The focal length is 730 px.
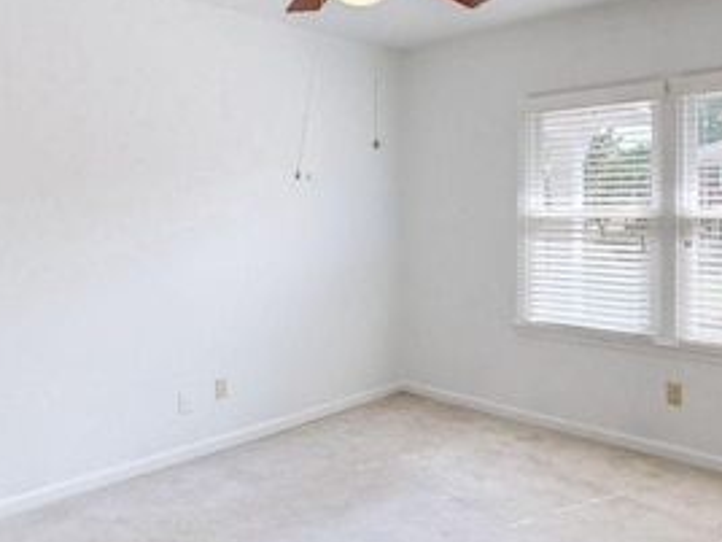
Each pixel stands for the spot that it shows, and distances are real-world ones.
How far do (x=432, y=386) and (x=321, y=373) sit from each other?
85 cm

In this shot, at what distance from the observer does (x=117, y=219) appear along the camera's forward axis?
363cm

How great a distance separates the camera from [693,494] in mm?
3528

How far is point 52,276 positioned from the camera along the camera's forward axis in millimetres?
3401

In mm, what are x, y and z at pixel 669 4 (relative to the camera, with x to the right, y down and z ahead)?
(1626, -1414, 3778)

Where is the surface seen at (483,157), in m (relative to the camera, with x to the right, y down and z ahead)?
(0.80, -0.75, 4.72)

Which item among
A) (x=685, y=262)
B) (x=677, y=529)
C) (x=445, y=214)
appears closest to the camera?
(x=677, y=529)

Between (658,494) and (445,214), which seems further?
(445,214)

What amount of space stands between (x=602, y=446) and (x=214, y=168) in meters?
2.65

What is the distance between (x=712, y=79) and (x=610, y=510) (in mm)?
2140

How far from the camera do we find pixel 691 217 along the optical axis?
380 centimetres

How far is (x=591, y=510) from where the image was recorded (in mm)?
3347

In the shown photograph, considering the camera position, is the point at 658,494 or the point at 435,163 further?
the point at 435,163

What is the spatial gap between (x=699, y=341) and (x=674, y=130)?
1.09 m

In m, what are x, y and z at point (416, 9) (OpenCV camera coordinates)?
(0.31, -1.50, 4.05)

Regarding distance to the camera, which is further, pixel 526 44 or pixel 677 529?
pixel 526 44

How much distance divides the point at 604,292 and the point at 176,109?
2.60 m

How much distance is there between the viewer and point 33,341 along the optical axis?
11.0ft

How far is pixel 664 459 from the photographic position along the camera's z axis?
3974 mm

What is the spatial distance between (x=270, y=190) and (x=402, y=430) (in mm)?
1638

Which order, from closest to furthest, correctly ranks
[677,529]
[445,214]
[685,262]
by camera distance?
[677,529] < [685,262] < [445,214]

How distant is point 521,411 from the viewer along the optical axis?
4.63 meters

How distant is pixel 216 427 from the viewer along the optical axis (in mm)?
4162
